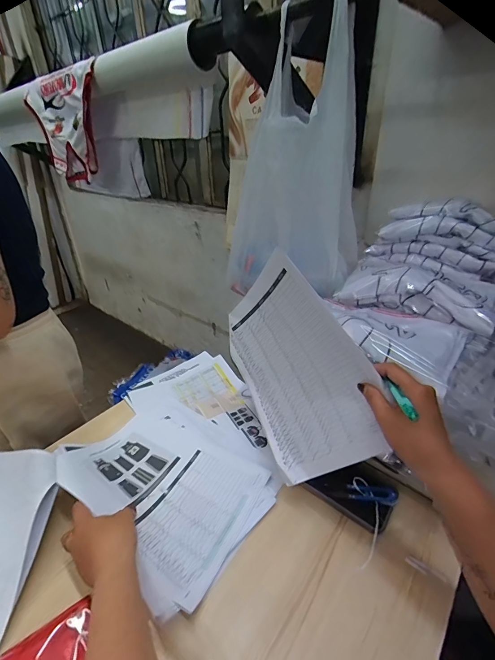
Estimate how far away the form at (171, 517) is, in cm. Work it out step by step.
Edges: (70, 448), (192, 613)
Real span ≈ 30.8 cm
Span in the image = sqrt((192 - 70)^2 + (613 - 448)^2) = 205 px
Focal length ≈ 330 px
Distance = focal length * real span / span in the image = 330 * 30.8 / 205 = 49.6 cm
